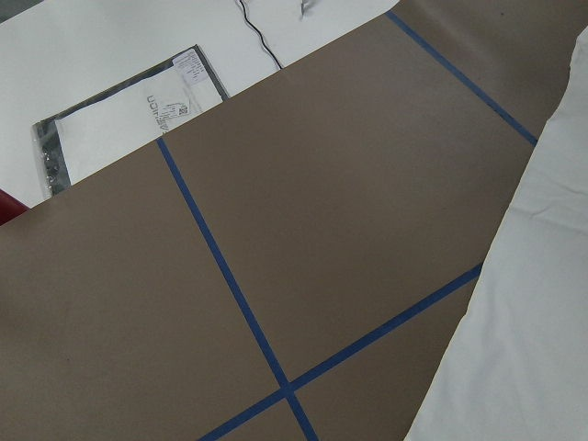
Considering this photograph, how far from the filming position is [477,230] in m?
0.482

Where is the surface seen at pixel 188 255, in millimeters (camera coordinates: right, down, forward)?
(-131, 41, 530)

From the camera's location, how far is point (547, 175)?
495 mm

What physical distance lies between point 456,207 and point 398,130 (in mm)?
130

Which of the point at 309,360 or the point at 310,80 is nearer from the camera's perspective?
the point at 309,360

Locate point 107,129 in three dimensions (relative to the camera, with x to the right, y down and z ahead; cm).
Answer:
(-35.3, -17.7, 80.6)

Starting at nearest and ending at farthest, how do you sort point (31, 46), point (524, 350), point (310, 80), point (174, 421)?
point (524, 350), point (174, 421), point (310, 80), point (31, 46)

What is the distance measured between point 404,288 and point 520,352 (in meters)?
0.125

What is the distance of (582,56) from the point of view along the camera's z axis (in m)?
0.558

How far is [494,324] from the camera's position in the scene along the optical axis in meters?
0.435

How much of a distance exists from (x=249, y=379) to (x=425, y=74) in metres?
0.458

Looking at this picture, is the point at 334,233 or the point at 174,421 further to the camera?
the point at 334,233

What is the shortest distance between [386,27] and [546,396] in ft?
1.734

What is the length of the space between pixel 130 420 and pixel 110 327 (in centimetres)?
10.9

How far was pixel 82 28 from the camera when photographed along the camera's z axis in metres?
0.956

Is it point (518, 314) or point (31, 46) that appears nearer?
point (518, 314)

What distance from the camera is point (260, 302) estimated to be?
0.489 metres

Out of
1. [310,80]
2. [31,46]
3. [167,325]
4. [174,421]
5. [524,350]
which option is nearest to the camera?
[524,350]

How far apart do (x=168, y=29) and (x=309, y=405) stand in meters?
0.806

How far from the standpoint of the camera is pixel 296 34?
82.3 centimetres

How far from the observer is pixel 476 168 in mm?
516

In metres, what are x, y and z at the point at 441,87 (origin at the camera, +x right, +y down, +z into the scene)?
(0.199, -0.183, 0.578)

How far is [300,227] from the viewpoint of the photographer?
0.521 m
